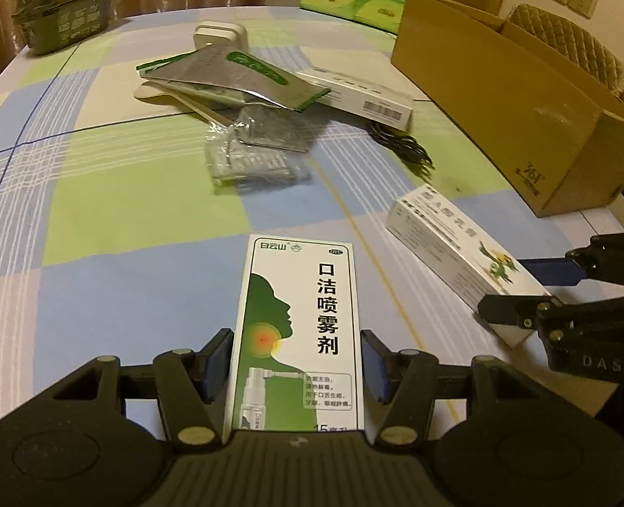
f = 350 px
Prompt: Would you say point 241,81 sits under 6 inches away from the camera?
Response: No.

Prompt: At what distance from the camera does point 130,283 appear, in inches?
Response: 7.1

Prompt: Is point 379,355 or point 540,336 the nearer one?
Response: point 379,355

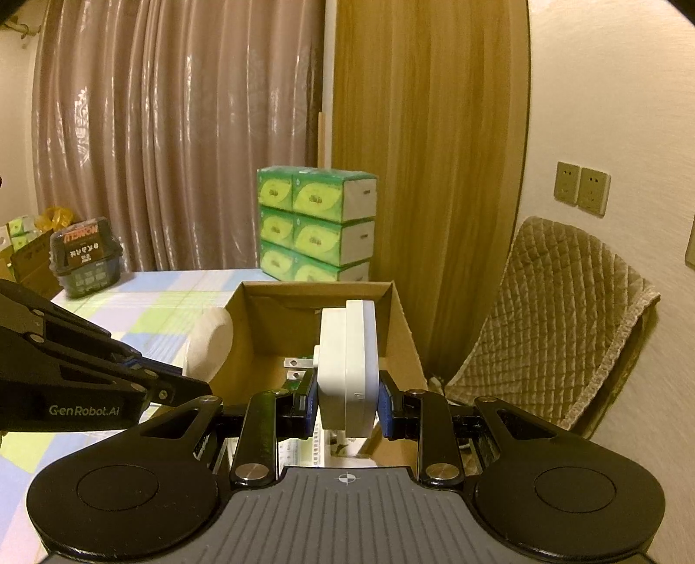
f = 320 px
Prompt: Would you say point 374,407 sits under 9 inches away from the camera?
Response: Yes.

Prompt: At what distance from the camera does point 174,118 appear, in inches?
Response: 48.8

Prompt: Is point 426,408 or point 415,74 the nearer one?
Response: point 426,408

